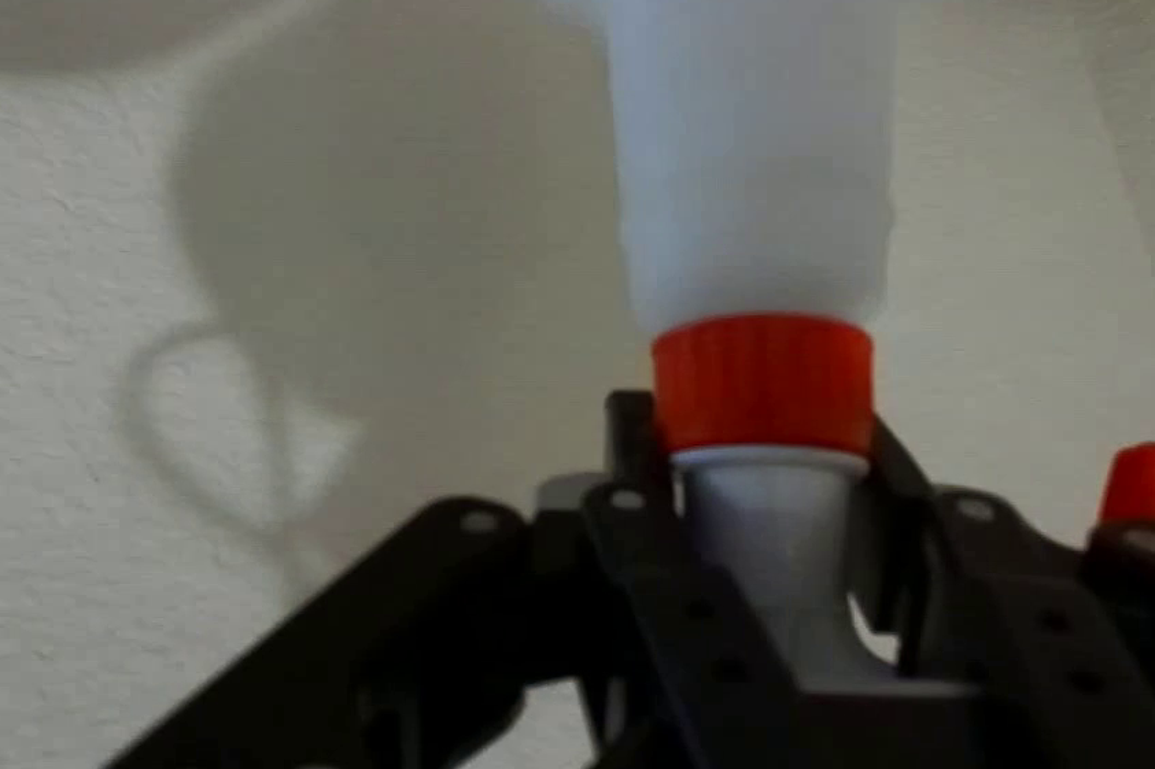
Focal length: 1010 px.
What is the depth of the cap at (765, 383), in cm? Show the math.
True size ≈ 3.2 cm
Edges: (655, 381), (871, 385)
Apparent size = √((871 − 655)² + (385 − 381)²) = 216 px
Depth = focal length × true size / apparent size = 1010 × 3.2 / 216 = 15.0 cm
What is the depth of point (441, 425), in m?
0.369
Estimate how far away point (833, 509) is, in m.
0.144
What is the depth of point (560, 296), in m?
0.413
